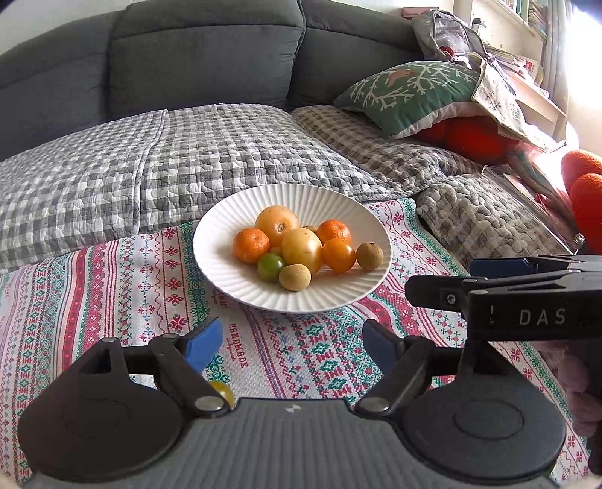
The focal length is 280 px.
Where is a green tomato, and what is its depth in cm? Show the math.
Pixel: (270, 266)
Edge pixels: (263, 280), (275, 254)
Apparent span = sqrt((275 - 263)^2 + (280 - 254)^2) = 29 px
Actual span ≈ 2.8 cm
Distance = focal length * actual span / apparent span = 280 * 2.8 / 29 = 27.0 cm
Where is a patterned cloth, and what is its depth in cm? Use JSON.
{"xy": [113, 286], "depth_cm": 26.3}
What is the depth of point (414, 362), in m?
0.079
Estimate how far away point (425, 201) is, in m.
0.385
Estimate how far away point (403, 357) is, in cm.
8.3
